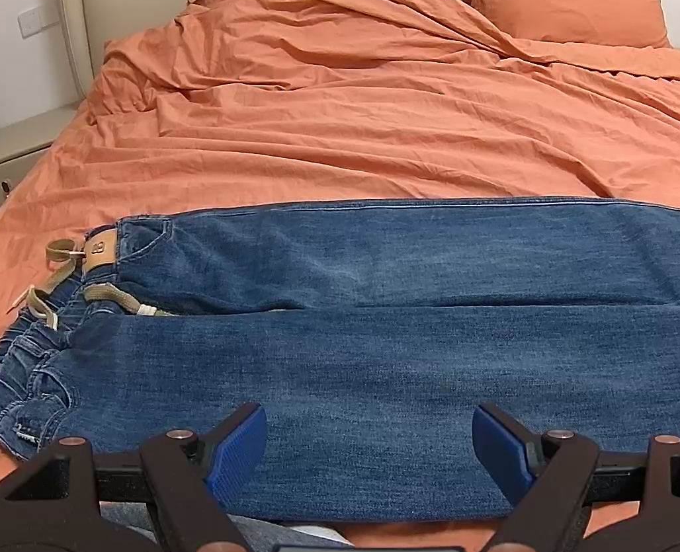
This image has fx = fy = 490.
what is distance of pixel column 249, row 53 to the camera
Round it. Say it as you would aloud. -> Ninety-four centimetres.
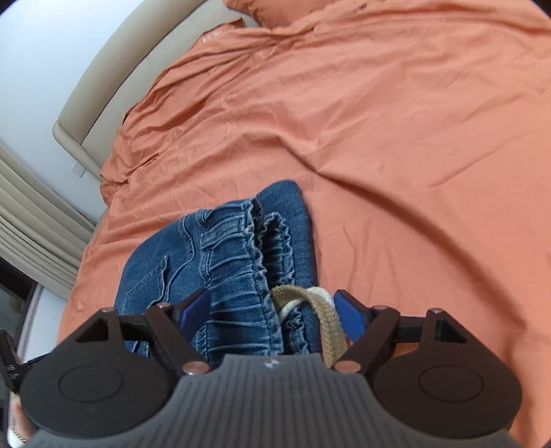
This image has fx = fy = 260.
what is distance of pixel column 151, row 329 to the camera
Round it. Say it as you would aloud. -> Seven centimetres.
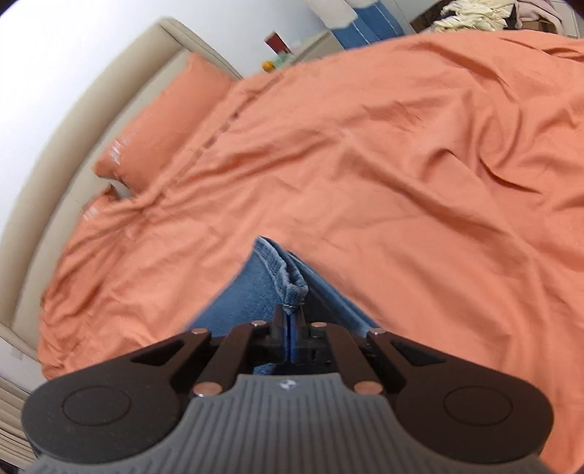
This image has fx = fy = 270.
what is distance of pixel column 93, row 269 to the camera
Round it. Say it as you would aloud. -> Seventy-three centimetres.
